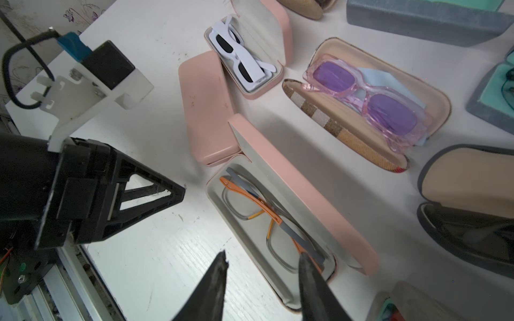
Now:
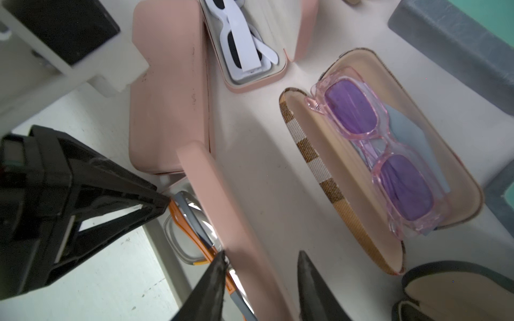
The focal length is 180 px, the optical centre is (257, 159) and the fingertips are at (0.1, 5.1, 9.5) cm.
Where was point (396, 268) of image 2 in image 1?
[400, 166]
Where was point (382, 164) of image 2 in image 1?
[367, 105]
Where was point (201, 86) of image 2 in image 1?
[229, 98]
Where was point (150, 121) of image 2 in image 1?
[201, 128]
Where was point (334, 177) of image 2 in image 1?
[332, 119]
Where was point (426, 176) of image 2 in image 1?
[403, 101]
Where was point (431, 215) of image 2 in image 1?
[418, 127]
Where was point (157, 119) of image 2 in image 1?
[205, 126]
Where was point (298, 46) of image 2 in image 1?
[286, 54]
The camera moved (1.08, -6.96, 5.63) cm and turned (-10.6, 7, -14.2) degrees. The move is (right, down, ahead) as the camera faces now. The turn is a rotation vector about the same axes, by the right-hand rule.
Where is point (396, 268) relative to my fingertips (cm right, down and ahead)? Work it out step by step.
Match in image 1: (400, 166)
Lens distortion: small
Corrected for the turn = (400, 166) rotated by (10.6, -7, 14.2) degrees = (365, 163)
Shift in y = 163 - 268 = -105 px
Pixels from centre = 163 - 159 = 4 px
Depth = (focal length * move down - pixels from centre * move ahead) / shift = (180 * (-6.96) - 4 * 5.63) / (-105) = (-1252.8 - 22.52) / (-105) = -1275.32 / (-105) = 12.1 cm
Right of the camera: about 9.4 cm
Down from the camera: about 6.9 cm
Offset = (right, down, depth) - fingertips = (9.4, 6.9, 12.1) - (0.1, 5.1, 9.5) = (9.3, 1.8, 2.6) cm
Would the fingertips close on that exact spot? no
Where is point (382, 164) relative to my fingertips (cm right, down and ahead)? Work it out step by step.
Match in image 1: (367, 105)
Lens distortion: small, but non-square pixels can throw off triangulation
Estimated depth: about 15.2 cm
Right of the camera = (x - centre x) * depth / focal length = (382 - 257) * 15.2 / 180 = 10.6 cm
Down from the camera = (y - centre y) * depth / focal length = (164 - 159) * 15.2 / 180 = 0.4 cm
Offset = (right, down, depth) - fingertips = (10.6, 0.4, 15.2) - (0.1, 5.1, 9.5) = (10.5, -4.7, 5.7) cm
Would the fingertips close on that exact spot? no
